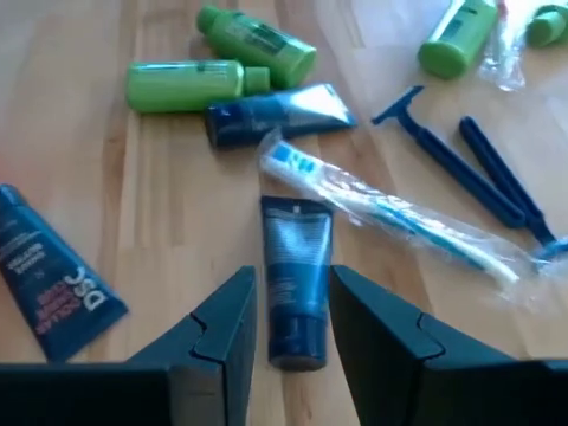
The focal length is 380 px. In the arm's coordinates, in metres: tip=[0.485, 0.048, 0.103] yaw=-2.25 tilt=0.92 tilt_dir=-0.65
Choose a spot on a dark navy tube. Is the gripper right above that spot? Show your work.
Dark navy tube: pixel (297, 219)
Going straight down, the gripper lands at: (290, 343)
Error right in the picture ≈ 0.007 m
Error up in the picture ≈ 0.075 m
Picture right, in the arm's axes = (cos(yaw), sin(yaw)) = (cos(-2.25), sin(-2.25)) = (-0.628, -0.778)
Picture up, in the arm's axes = (-sin(yaw), cos(yaw)) = (0.778, -0.628)
Move = error right × picture right + error up × picture up = 0.007 × (-0.628, -0.778) + 0.075 × (0.778, -0.628) = (0.054, -0.053) m
New position = tip + move = (0.485, 0.048) + (0.054, -0.053) = (0.539, -0.005) m
Distance to move = √(0.054² + (-0.053)²) = 0.076 m
Lined up (within 0.02 m)? 0.076 ≥ 0.02, so no
